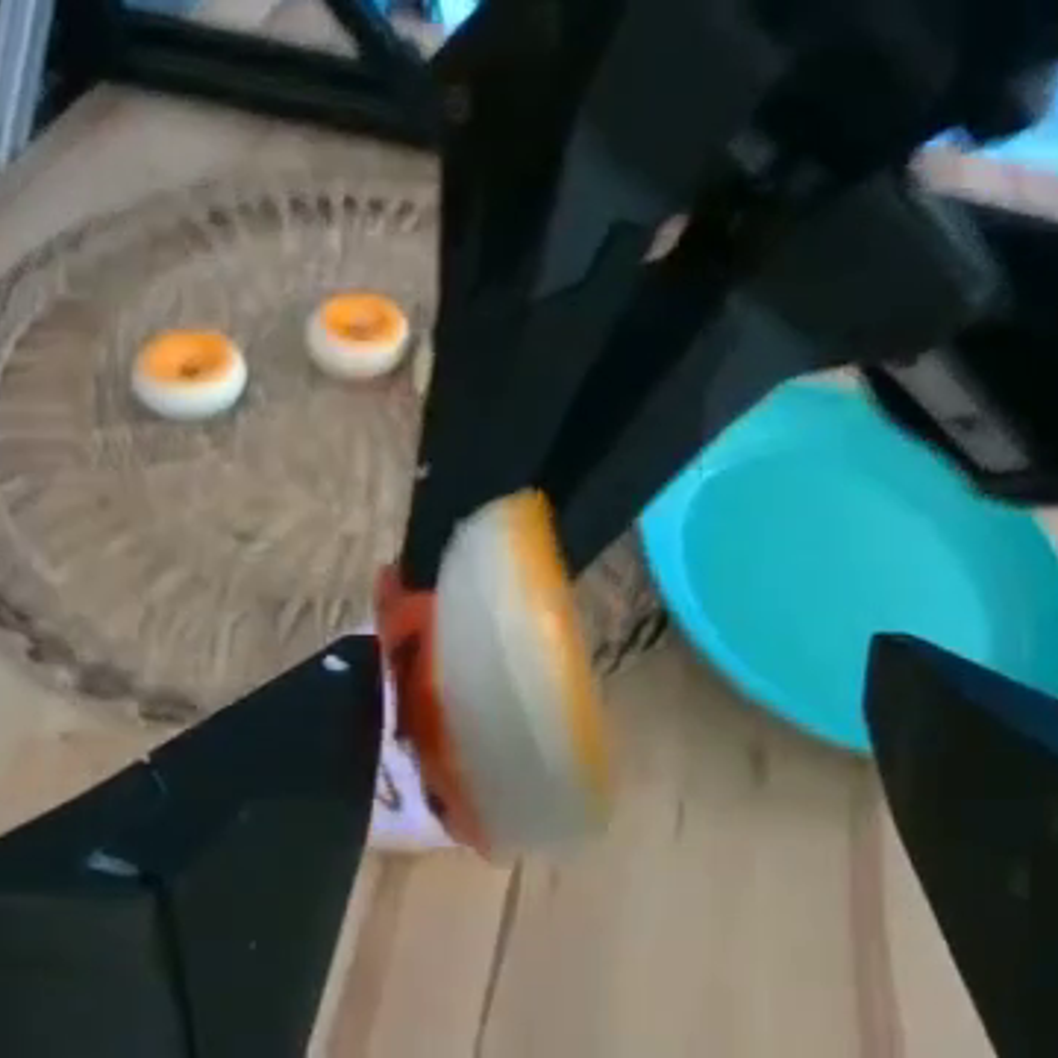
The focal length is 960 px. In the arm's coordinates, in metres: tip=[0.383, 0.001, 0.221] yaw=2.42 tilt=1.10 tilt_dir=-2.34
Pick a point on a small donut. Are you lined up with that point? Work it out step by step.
Small donut: pixel (192, 365)
Where the gripper would land, going straight down: below the picture
Offset right in the picture ~ -0.158 m
Offset up in the picture ~ 0.282 m
Picture right, in the arm's axes = (cos(yaw), sin(yaw)) = (cos(2.42), sin(2.42)) = (-0.751, 0.661)
Picture up, in the arm's axes = (-sin(yaw), cos(yaw)) = (-0.661, -0.751)
Move = offset right * picture right + offset up * picture up = -0.158 * (-0.751, 0.661) + 0.282 * (-0.661, -0.751) = (-0.068, -0.316) m
New position = tip + move = (0.383, 0.001) + (-0.068, -0.316) = (0.315, -0.315) m
Length of the move = sqrt((-0.068)**2 + (-0.316)**2) = 0.323 m
Lined up (within 0.02 m)? 0.323 >= 0.02, so no
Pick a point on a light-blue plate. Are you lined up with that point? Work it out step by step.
Light-blue plate: pixel (827, 542)
Where the gripper would land, going straight down: below the picture
Offset right in the picture ~ 0.135 m
Offset up in the picture ~ 0.231 m
Picture right, in the arm's axes = (cos(yaw), sin(yaw)) = (cos(2.42), sin(2.42)) = (-0.751, 0.661)
Picture up, in the arm's axes = (-sin(yaw), cos(yaw)) = (-0.661, -0.751)
Move = offset right * picture right + offset up * picture up = 0.135 * (-0.751, 0.661) + 0.231 * (-0.661, -0.751) = (-0.254, -0.084) m
New position = tip + move = (0.383, 0.001) + (-0.254, -0.084) = (0.129, -0.083) m
Length of the move = sqrt((-0.254)**2 + (-0.084)**2) = 0.268 m
Lined up (within 0.02 m)? 0.268 >= 0.02, so no
